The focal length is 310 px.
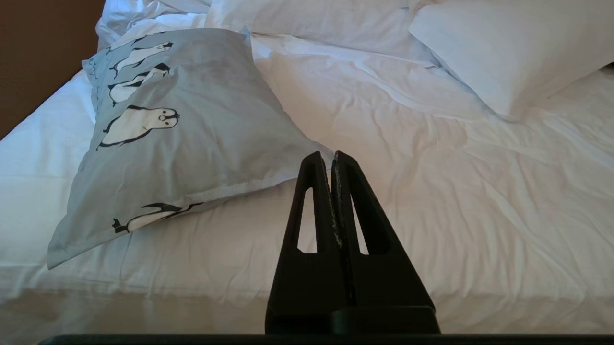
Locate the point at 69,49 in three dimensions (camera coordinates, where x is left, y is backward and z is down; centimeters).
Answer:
(141.7, -184.3, -74.0)

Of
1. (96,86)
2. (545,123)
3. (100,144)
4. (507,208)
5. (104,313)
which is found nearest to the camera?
(100,144)

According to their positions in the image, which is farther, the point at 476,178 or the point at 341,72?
the point at 341,72

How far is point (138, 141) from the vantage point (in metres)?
0.417

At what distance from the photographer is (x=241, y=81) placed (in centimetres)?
52.0

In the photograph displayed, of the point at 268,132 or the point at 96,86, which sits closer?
the point at 268,132

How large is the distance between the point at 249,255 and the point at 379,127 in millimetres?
412

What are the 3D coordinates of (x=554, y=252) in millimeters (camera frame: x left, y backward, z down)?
(-393, -488, 125)

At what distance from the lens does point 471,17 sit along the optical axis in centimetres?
83.5

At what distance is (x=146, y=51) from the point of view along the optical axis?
0.587m

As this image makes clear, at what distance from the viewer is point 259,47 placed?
3.180 ft

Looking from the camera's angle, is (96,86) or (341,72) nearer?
(96,86)

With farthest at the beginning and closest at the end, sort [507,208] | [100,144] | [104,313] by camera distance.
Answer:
1. [507,208]
2. [104,313]
3. [100,144]

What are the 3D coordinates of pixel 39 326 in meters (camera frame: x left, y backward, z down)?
(0.427, -0.493, 0.243)

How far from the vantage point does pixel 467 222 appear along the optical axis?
1.684 feet

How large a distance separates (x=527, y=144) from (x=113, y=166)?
0.789 meters

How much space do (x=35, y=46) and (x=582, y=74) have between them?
2368 mm

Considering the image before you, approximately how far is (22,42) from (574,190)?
227.5 cm

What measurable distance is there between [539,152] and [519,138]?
5.2 cm

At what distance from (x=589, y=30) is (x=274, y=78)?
0.834m

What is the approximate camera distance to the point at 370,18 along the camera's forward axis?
95.3cm

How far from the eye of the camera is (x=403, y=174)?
0.587 m

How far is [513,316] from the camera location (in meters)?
0.465
